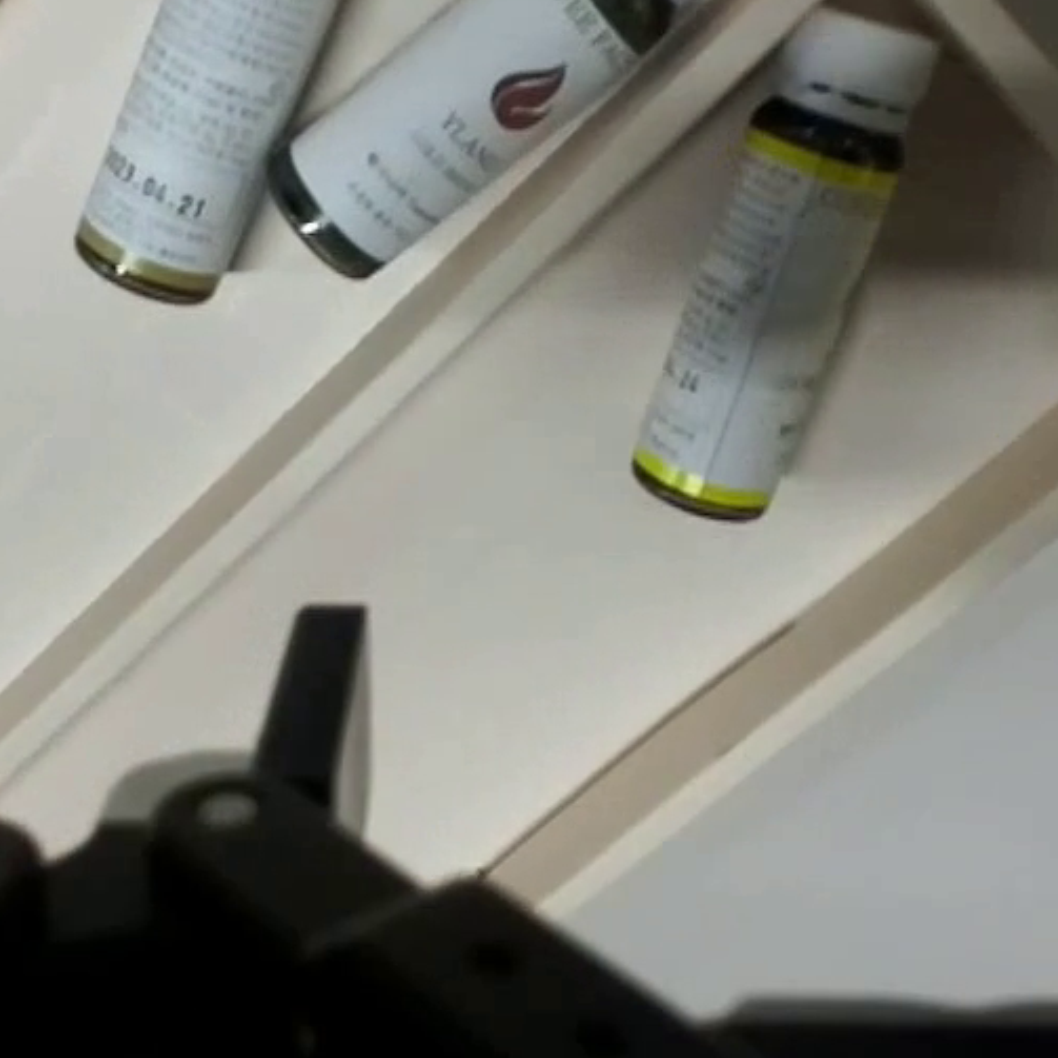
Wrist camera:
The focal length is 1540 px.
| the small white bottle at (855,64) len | 78 mm. |
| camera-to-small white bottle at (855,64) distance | 218 mm. |
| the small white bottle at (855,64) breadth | 22 mm. |
